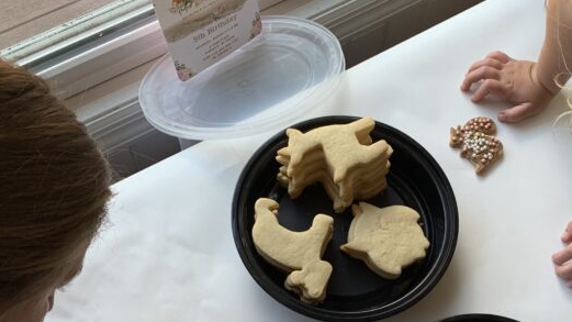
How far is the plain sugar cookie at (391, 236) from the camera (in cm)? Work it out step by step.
Edge pixels: (342, 246), (429, 246)
Real size ≈ 9.3 cm
Size in the image = 429 - 342 = 87 px
Focal length ≈ 840 px
Distance = focal length * real size / size in the image = 840 * 9.3 / 87 = 89.8 cm
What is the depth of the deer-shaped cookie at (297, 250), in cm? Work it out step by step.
Edge pixels: (260, 198), (319, 300)
Real size ≈ 12.3 cm
Size in the image = sqrt((319 - 260)^2 + (300 - 198)^2) = 118 px
Distance = focal length * real size / size in the image = 840 * 12.3 / 118 = 87.6 cm
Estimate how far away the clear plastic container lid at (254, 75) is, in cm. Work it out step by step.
Edge pixels: (148, 122), (341, 48)
Real size ≈ 25.8 cm
Size in the image = sqrt((341 - 148)^2 + (122 - 48)^2) = 207 px
Distance = focal length * real size / size in the image = 840 * 25.8 / 207 = 104.7 cm
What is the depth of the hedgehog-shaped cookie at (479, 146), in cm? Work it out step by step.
Edge pixels: (451, 127), (492, 169)
Real size ≈ 6.9 cm
Size in the image = sqrt((492 - 451)^2 + (169 - 127)^2) = 59 px
Distance = focal length * real size / size in the image = 840 * 6.9 / 59 = 98.2 cm
